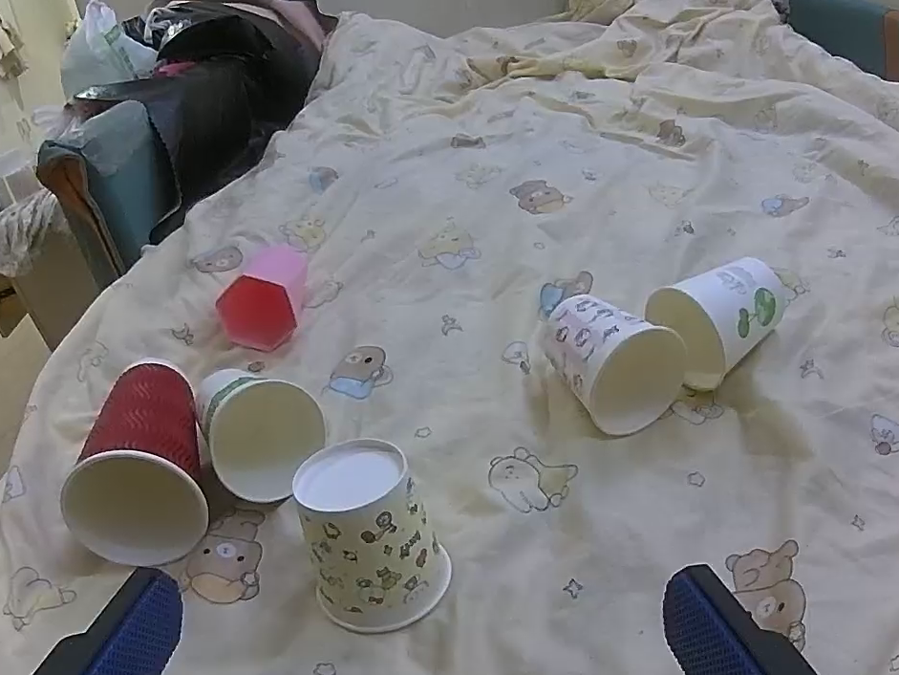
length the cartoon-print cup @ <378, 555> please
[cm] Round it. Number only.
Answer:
9
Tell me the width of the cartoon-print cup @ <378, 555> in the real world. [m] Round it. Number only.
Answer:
0.06
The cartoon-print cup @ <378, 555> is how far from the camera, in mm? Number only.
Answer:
247
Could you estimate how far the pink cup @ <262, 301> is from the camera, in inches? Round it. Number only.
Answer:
17
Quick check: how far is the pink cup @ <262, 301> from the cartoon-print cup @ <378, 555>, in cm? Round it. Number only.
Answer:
27
